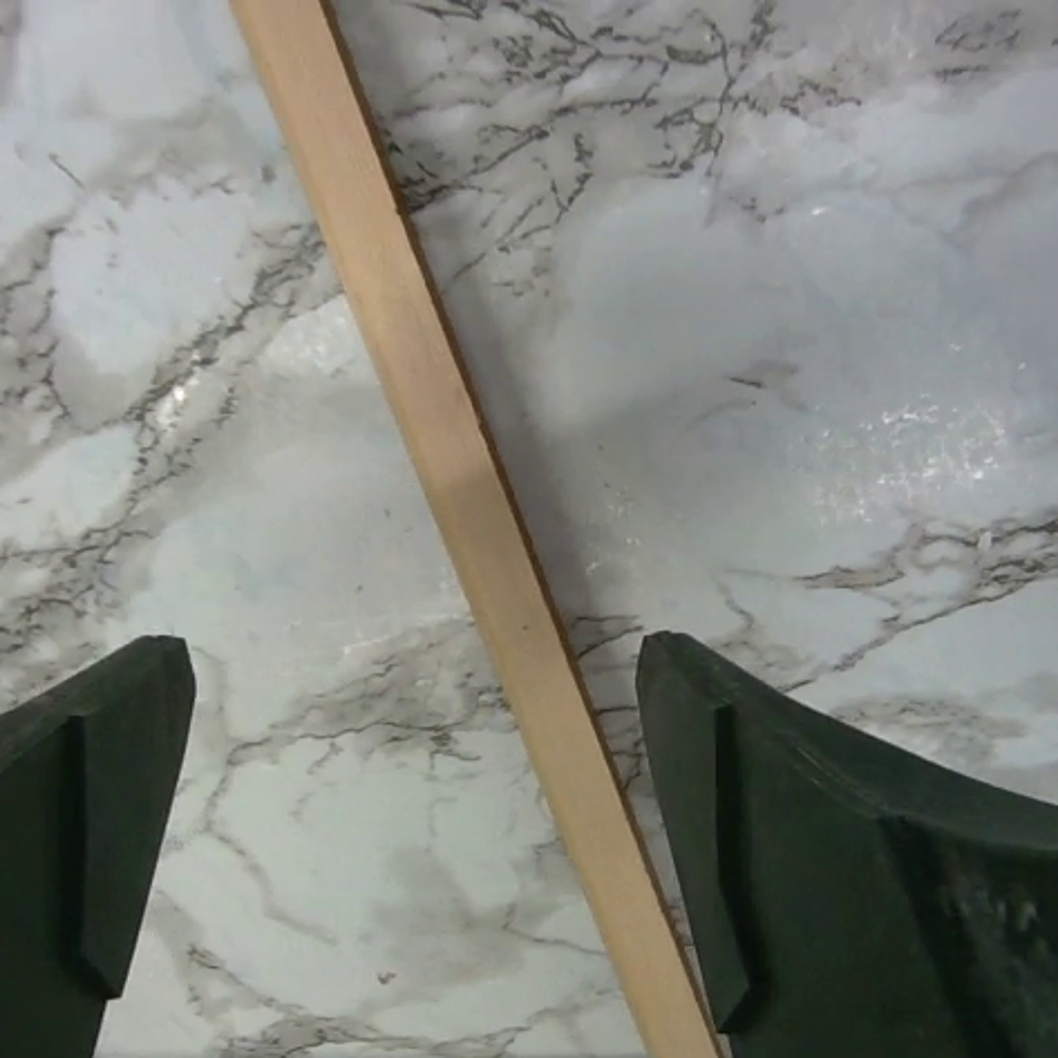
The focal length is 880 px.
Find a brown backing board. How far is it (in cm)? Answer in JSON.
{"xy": [300, 57], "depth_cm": 18.8}
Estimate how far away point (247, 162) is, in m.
0.209
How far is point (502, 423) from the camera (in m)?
0.213
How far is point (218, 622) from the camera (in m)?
0.257
